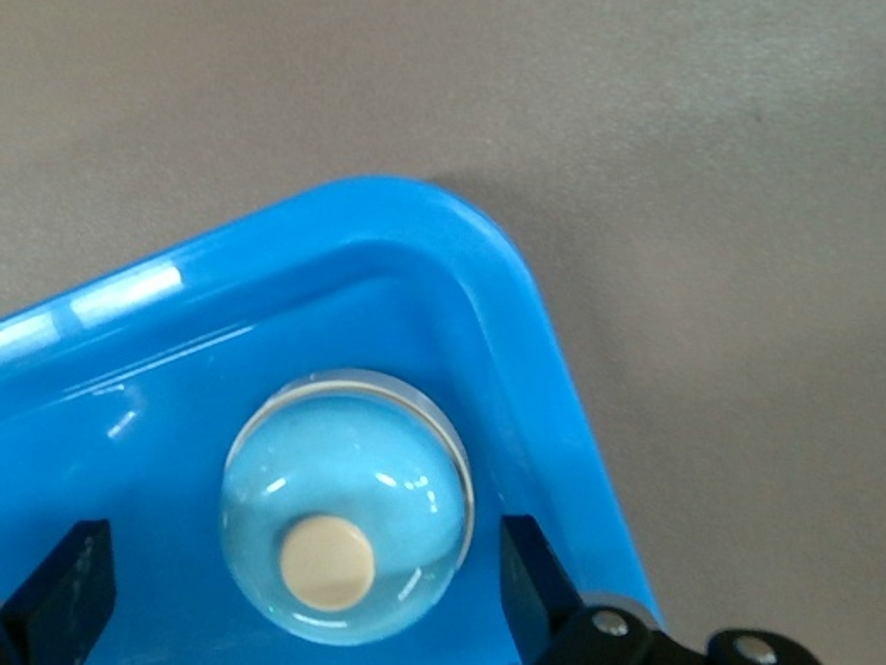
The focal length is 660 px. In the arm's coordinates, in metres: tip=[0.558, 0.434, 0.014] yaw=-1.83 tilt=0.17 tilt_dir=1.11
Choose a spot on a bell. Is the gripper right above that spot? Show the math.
Bell: at (346, 528)
Going straight down, the gripper lands at: (305, 529)
Gap right in the image ≈ 0.014 m
Gap up in the image ≈ 0.012 m
Image right, in the arm's axes = (cos(yaw), sin(yaw)) = (cos(-1.83), sin(-1.83)) = (-0.256, -0.967)
Image up, in the arm's axes = (-sin(yaw), cos(yaw)) = (0.967, -0.256)
Move = gap right · image right + gap up · image up = 0.014 · (-0.256, -0.967) + 0.012 · (0.967, -0.256) = (0.008, -0.017) m
Target = tip + move = (0.558, 0.434) + (0.008, -0.017) = (0.566, 0.417) m
Distance to move = √(0.008² + (-0.017)²) = 0.019 m
Lined up (within 0.02 m)? 0.019 < 0.02, so yes
